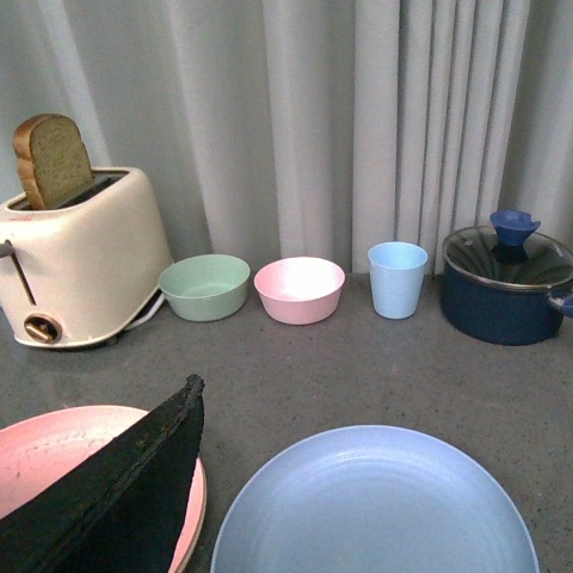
sideways alignment to the pink plate at pixel (36, 454) = left 28.6 centimetres
gripper tip distance to the blue plate at pixel (376, 507) = 31.9 centimetres
the pink plate at pixel (36, 454) forward distance from tips along the gripper's pointing direction = 20.4 centimetres
